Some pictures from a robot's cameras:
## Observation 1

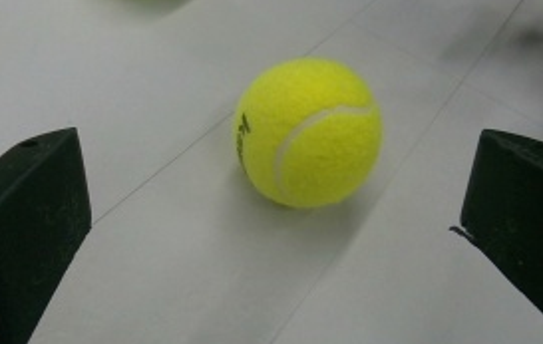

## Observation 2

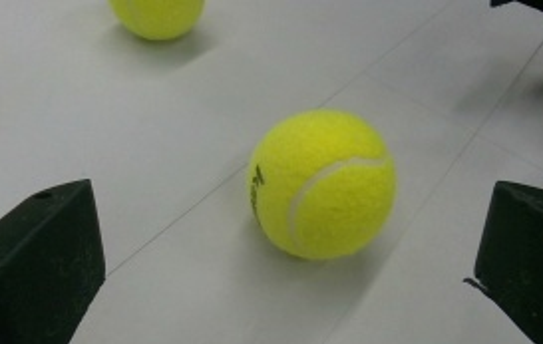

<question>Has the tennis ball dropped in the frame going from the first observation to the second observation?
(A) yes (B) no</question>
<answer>A</answer>
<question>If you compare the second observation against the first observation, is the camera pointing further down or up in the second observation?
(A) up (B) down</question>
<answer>A</answer>
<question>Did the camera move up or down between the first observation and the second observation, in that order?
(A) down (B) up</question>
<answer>B</answer>
